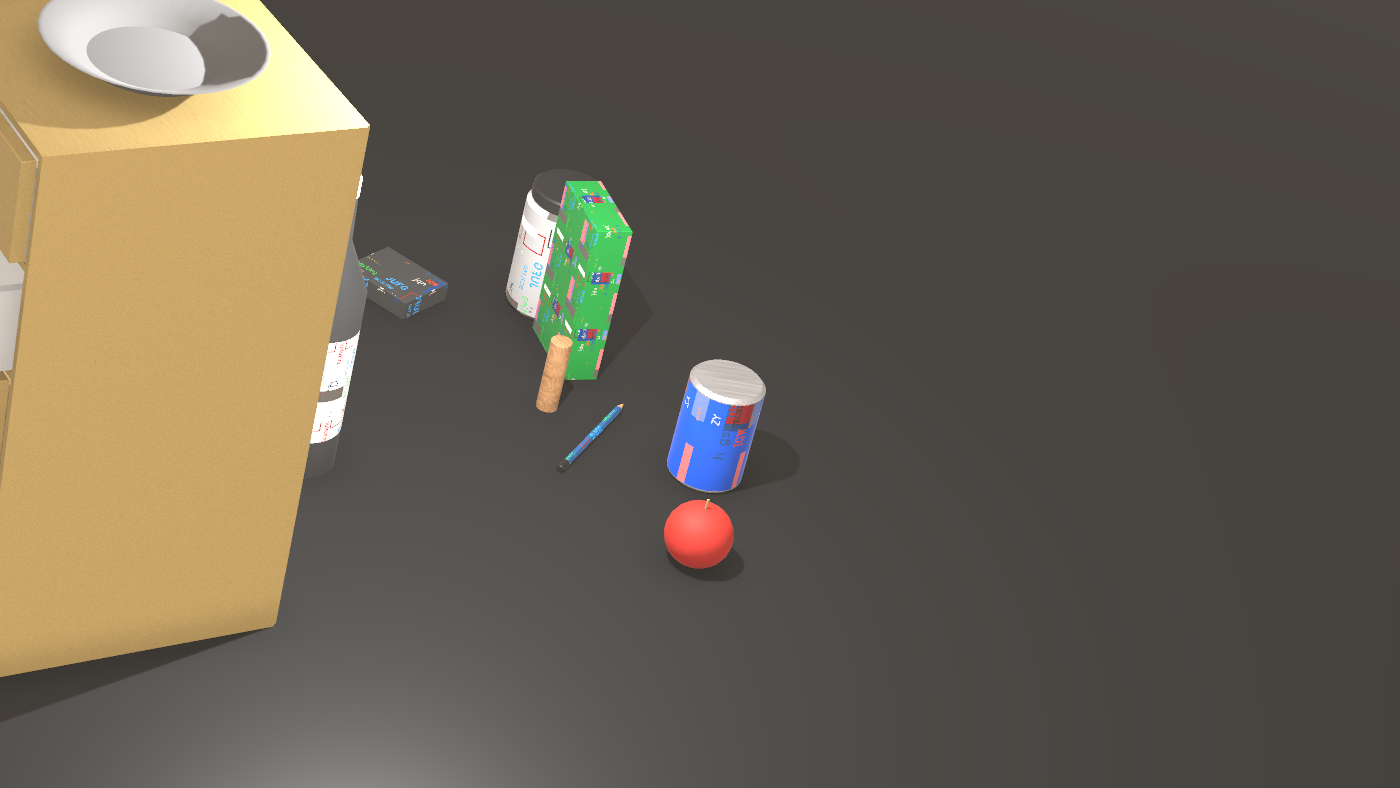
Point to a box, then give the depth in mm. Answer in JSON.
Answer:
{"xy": [400, 283], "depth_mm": 3128}

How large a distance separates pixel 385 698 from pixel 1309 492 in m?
1.10

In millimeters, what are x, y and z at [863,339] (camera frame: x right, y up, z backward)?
(173, 58, -3282)

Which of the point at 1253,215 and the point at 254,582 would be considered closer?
the point at 254,582

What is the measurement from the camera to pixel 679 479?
9.761 ft

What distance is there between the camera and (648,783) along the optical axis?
102.29 inches

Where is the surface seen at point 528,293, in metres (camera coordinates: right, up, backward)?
(-0.174, 0.102, -3.149)

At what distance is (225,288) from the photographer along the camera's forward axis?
7.930 feet

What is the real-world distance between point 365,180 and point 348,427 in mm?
472

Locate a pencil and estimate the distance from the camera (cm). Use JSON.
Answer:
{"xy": [589, 438], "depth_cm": 299.6}

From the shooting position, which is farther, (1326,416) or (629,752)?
(1326,416)

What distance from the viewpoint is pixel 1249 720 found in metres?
2.87

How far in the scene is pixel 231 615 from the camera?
2.63 metres

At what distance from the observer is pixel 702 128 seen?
11.810 ft

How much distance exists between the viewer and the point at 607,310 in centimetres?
305.3

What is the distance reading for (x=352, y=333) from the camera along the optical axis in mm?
2782

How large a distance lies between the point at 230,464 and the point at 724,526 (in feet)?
1.70

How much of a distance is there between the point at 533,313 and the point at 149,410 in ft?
2.50

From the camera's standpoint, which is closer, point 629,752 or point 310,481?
point 629,752
